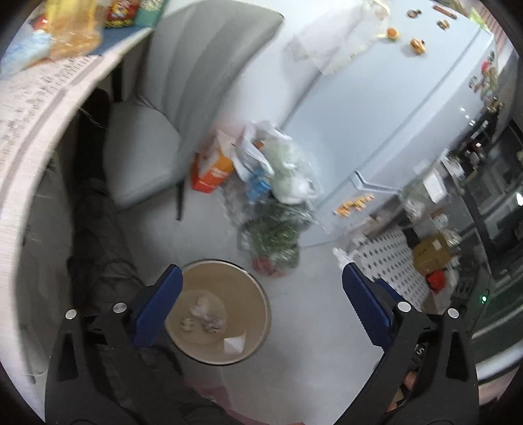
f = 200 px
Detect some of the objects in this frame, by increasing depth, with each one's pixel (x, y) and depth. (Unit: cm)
gray upholstered chair: [195, 53], 44.9 cm
beige trash bin: [235, 296], 51.4 cm
white plastic bag: [294, 181], 75.5 cm
yellow fridge magnet: [359, 204], 80.1 cm
clear bag of green vegetables: [271, 237], 82.6 cm
white plastic bag: [246, 158], 83.2 cm
orange cardboard box: [212, 165], 89.4 cm
white plastic bag: [415, 208], 104.0 cm

